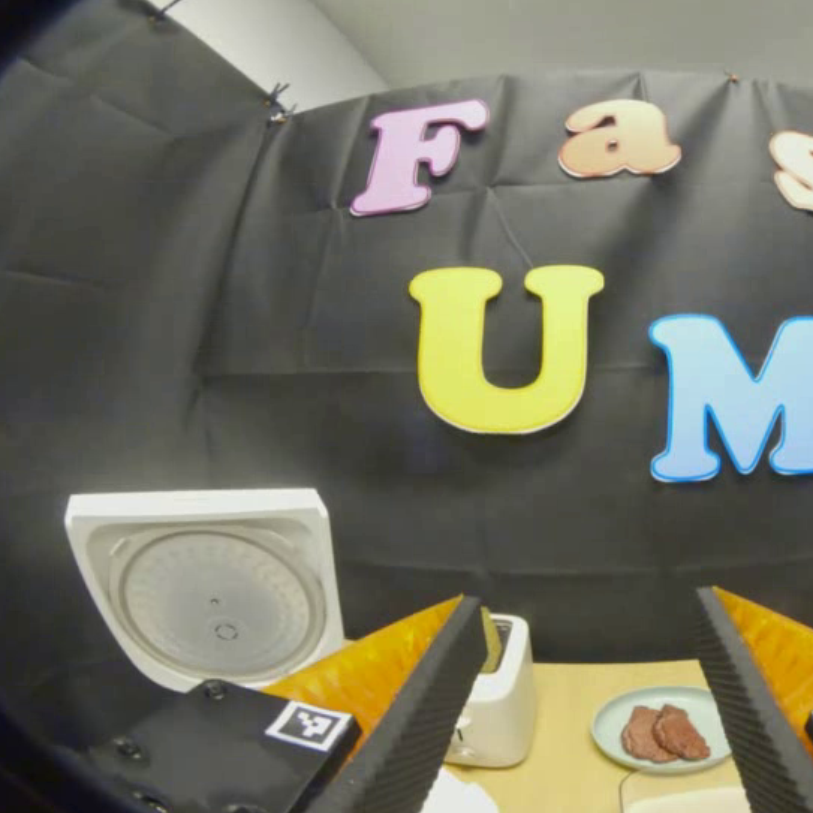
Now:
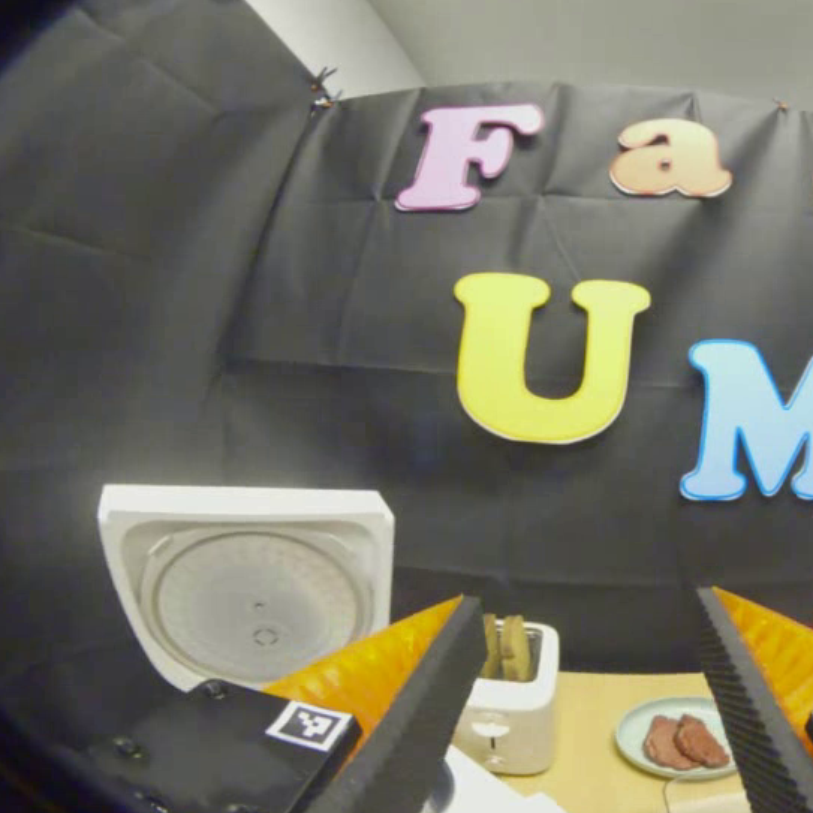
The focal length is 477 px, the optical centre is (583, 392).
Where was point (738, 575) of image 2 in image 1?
[718, 559]
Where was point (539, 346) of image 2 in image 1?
[496, 336]
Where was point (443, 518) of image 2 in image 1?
[415, 515]
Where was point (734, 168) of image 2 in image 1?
[684, 142]
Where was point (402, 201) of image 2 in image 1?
[355, 206]
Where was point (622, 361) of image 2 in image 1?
[579, 345]
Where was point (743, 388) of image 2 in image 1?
[709, 363]
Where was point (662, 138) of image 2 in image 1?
[609, 119]
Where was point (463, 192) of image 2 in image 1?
[414, 192]
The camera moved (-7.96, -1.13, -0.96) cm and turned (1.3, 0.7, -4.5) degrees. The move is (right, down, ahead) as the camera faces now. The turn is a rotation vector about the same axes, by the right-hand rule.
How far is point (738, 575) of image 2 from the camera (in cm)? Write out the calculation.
Same point in image 1: (718, 559)
Lens distortion: too large to triangulate
Depth by eye ~ 78.8 cm
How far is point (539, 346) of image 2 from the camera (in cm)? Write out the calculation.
Same point in image 1: (496, 336)
Lens distortion: small
With the camera's turn undone = (496, 336) rotated by (-1.3, -0.7, 4.5) degrees = (494, 340)
Shift in x = 494 - 539 = -45 px
Pixels from centre = 494 - 583 = -89 px
Depth = (focal length * move right - pixels from centre * move ahead) / shift = (477 * (-7.96) - (-89) * (-0.96)) / (-45) = (-3796.92 - 85.44) / (-45) = -3882.36 / (-45) = 86.3 cm
